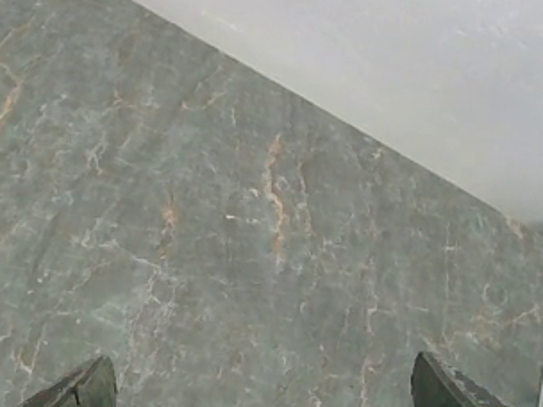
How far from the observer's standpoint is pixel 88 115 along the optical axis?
0.672m

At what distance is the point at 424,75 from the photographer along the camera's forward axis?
31.57 inches

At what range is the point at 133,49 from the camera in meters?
0.771

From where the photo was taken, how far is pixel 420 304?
25.53 inches

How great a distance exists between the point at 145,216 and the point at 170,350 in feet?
0.446

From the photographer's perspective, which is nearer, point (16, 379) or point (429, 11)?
point (16, 379)

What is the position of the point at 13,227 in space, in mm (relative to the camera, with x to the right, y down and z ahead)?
(-203, 20, 551)

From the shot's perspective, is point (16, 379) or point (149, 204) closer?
point (16, 379)

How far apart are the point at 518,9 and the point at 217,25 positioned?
1.122 ft

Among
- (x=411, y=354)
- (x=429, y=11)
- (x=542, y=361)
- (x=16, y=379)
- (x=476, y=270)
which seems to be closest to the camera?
(x=16, y=379)

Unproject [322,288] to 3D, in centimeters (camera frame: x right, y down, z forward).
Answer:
(4.5, 7.6, 62.0)

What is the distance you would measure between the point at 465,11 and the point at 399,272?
0.944 feet

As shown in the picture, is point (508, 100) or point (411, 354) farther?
point (508, 100)

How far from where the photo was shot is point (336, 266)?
64.5 cm

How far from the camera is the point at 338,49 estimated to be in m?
0.823

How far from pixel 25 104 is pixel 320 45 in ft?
1.125

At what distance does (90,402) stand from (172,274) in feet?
1.481

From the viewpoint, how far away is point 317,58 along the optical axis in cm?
83.8

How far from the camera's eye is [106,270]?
1.811 feet

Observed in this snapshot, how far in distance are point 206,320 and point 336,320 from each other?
0.118 metres

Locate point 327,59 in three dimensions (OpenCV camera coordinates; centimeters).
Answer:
(6.5, -16.4, 83.5)

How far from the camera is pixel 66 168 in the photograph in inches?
24.22

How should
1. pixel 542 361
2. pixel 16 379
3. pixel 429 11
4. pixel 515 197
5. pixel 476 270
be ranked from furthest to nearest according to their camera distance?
1. pixel 515 197
2. pixel 429 11
3. pixel 476 270
4. pixel 542 361
5. pixel 16 379
